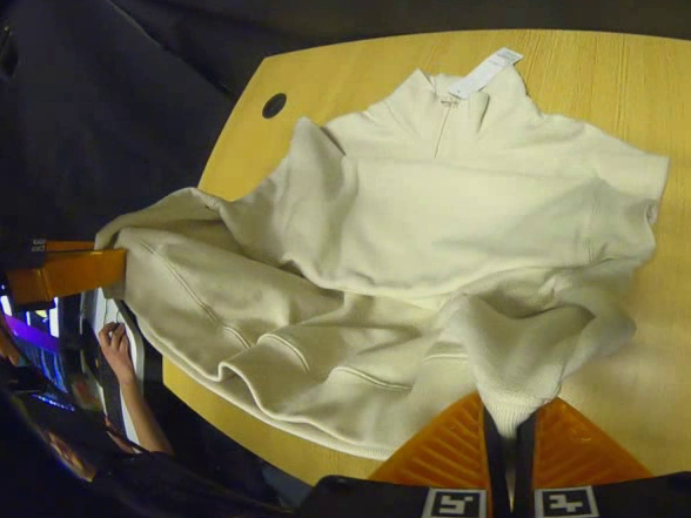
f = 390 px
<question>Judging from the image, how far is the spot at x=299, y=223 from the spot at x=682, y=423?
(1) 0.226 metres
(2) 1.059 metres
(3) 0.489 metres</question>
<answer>3</answer>
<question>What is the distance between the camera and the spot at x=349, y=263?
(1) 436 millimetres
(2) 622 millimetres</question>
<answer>1</answer>
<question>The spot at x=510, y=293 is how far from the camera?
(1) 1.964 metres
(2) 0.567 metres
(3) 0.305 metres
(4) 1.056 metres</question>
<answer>3</answer>
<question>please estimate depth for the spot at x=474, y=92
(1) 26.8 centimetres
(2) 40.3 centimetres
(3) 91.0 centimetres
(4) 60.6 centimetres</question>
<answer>2</answer>
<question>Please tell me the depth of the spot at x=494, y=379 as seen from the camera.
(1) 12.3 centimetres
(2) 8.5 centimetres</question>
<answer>1</answer>
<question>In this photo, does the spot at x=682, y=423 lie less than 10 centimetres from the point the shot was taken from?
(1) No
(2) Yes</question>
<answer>1</answer>
